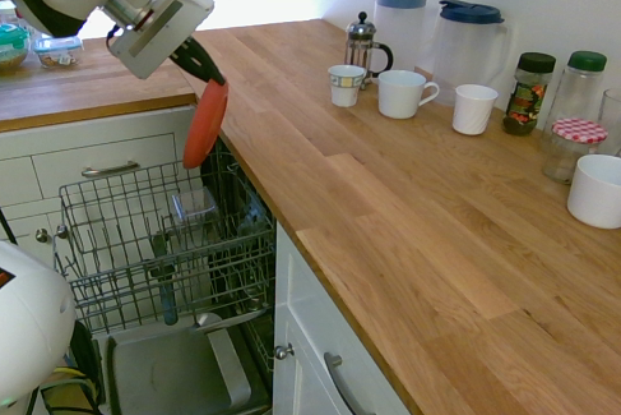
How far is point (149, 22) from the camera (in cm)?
81.5
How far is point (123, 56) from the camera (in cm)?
86.8
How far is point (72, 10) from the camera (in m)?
0.678
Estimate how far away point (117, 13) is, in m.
0.782
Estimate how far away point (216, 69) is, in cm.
87.8
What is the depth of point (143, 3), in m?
0.772
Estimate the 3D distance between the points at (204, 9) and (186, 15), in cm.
3.3
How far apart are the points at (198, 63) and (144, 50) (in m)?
0.093
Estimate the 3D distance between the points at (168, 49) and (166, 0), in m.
0.085
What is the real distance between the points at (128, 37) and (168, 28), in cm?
7.8
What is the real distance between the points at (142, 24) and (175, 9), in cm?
6.1
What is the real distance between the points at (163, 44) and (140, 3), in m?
0.081
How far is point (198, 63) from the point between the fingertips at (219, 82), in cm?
5.3
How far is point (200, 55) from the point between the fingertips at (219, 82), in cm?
6.0
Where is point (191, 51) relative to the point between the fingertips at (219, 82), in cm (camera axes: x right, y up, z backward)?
-4.4, 4.1, 4.5
